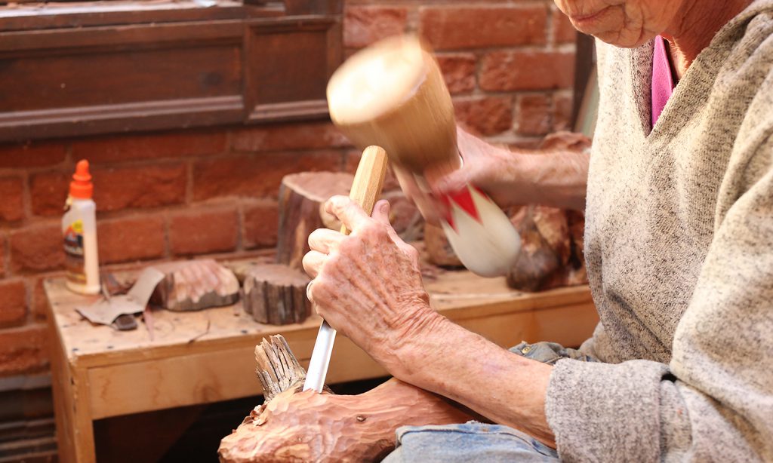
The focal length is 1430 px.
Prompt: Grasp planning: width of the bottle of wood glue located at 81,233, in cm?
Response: 4.1 cm

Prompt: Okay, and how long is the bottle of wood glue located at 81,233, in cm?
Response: 16.0 cm

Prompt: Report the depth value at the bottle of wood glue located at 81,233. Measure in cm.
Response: 171.7 cm

